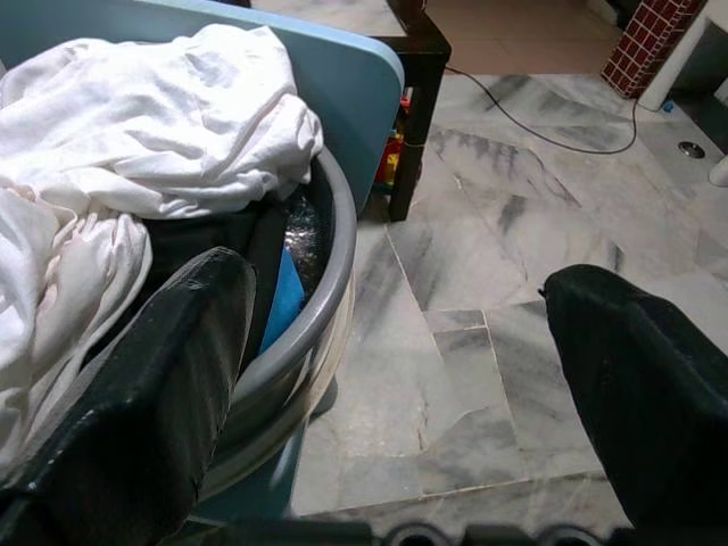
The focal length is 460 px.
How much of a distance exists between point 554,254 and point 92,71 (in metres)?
1.06

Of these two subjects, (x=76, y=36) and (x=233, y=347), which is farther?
(x=76, y=36)

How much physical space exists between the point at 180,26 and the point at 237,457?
0.36 meters

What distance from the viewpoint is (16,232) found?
0.21 meters

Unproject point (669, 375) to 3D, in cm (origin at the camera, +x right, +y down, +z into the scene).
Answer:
(4.2, 1.5, 6.3)

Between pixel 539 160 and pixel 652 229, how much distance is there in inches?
14.20

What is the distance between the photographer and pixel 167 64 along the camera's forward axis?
0.33 meters

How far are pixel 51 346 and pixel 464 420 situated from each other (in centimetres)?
78.5

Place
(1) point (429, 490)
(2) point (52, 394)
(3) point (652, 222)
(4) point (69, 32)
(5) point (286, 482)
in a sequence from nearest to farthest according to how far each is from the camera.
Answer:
(2) point (52, 394)
(4) point (69, 32)
(5) point (286, 482)
(1) point (429, 490)
(3) point (652, 222)

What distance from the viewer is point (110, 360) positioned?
0.06m

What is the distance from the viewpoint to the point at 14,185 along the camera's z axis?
0.25 meters

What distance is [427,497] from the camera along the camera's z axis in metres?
0.79

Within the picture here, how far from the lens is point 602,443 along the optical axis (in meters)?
0.08

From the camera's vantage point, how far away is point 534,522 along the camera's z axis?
779mm

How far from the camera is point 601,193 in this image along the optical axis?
4.257ft

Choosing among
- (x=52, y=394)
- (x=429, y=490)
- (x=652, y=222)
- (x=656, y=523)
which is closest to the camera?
(x=656, y=523)

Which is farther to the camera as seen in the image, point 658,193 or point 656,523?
point 658,193

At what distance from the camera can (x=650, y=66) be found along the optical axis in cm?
154.3

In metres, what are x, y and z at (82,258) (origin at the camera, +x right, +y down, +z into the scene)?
(-0.145, -0.005, 0.229)

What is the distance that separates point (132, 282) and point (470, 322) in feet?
2.71

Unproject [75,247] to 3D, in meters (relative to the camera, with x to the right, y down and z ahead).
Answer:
(-0.150, -0.011, 0.231)

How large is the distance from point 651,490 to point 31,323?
21.9 cm

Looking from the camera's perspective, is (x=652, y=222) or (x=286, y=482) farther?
(x=652, y=222)
